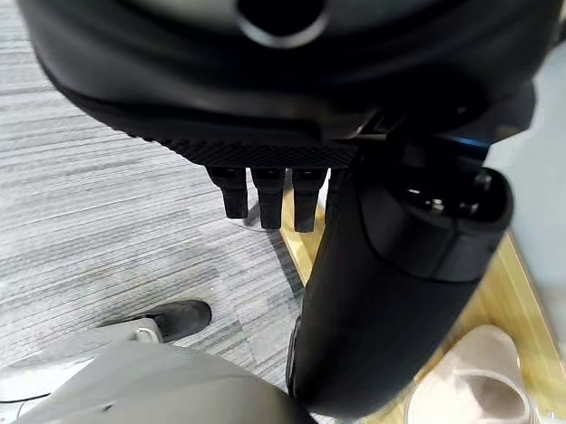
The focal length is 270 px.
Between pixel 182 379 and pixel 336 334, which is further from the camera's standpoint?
pixel 182 379

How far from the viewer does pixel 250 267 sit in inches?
23.17

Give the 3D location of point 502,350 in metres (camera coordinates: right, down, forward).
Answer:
(0.312, 0.196, 0.369)

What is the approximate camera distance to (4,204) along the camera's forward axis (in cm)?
47.3

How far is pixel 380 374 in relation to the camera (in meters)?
0.072

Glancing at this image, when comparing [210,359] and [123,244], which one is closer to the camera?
[210,359]

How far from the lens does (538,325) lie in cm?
41.0

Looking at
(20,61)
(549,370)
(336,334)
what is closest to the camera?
(336,334)

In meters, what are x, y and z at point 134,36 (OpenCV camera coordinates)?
(-0.024, -0.028, 0.046)

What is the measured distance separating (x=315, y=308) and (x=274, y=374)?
0.578 m

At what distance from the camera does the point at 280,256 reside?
2.029 ft

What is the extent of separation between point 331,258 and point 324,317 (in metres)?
0.018

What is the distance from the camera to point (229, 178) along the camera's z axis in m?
0.126

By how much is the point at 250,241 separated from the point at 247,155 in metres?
0.527

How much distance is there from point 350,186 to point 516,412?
476 mm

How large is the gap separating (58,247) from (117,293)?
123 mm

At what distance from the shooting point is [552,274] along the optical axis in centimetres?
40.9

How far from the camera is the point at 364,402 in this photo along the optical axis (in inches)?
3.13

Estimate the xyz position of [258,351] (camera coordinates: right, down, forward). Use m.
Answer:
(-0.051, 0.287, 0.560)

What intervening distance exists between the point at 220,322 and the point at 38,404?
1.311 feet

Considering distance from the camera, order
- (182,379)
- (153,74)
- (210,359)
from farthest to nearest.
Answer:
(210,359), (182,379), (153,74)

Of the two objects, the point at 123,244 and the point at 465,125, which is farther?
the point at 123,244

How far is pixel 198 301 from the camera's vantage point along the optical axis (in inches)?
21.03
